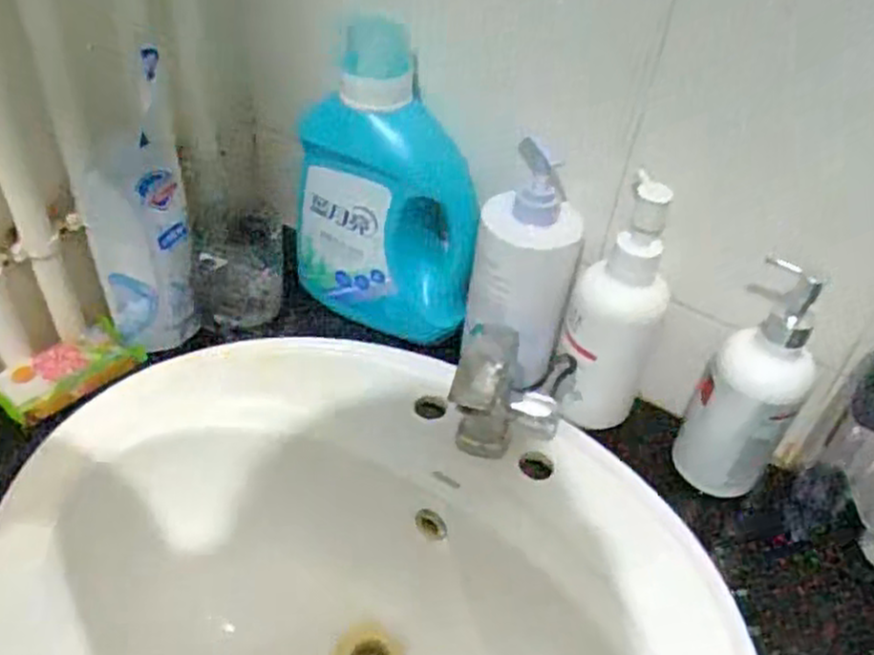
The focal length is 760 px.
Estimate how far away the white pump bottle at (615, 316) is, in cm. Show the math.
Endpoints: (658, 180), (576, 425)
Physical span ≈ 20.2 cm
Apparent span = √((658 - 576)² + (425 - 180)²) = 258 px
Depth = focal length · physical span / apparent span = 760 · 20.2 / 258 = 59.5 cm
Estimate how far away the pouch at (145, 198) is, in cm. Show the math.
Endpoints: (137, 51), (191, 337)
Physical span ≈ 24.5 cm
Apparent span = √((191 - 137)² + (337 - 51)²) = 291 px
Depth = focal length · physical span / apparent span = 760 · 24.5 / 291 = 64.0 cm
